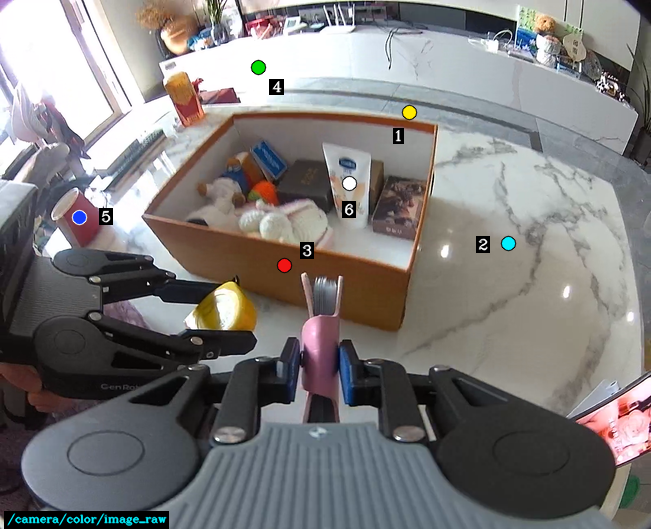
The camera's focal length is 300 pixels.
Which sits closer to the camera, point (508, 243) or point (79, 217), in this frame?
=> point (508, 243)
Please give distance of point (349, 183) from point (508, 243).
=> 22.3 cm
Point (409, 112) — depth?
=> 128.3 cm
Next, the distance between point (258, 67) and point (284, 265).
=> 206.5 cm
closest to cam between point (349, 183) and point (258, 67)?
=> point (349, 183)
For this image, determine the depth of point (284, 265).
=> 27.1 cm
